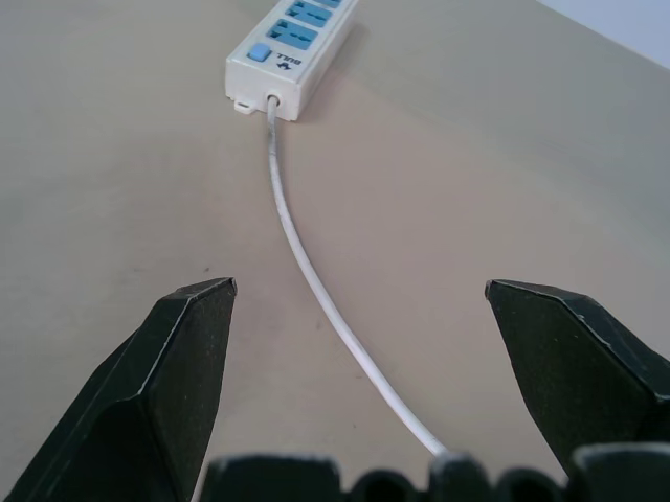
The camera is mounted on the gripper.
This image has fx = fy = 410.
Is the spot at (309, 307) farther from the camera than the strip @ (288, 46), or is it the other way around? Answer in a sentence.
I'd go with the strip @ (288, 46).
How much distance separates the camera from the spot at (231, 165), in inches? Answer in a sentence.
I'd estimate 11.1 inches.
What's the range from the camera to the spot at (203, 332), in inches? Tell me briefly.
Depth: 3.2 inches.
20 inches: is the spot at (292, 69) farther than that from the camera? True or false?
False
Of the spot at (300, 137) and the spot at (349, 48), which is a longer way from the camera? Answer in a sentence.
The spot at (349, 48) lies farther out.
